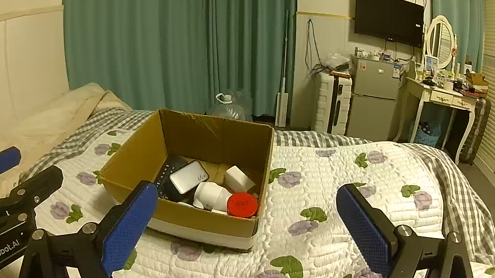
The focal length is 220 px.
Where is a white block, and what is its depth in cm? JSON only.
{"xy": [237, 181], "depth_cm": 33.5}
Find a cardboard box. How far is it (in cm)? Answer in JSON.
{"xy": [222, 144], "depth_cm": 40.3}
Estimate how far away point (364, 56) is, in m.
1.54
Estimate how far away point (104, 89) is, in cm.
110.4
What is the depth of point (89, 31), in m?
0.89
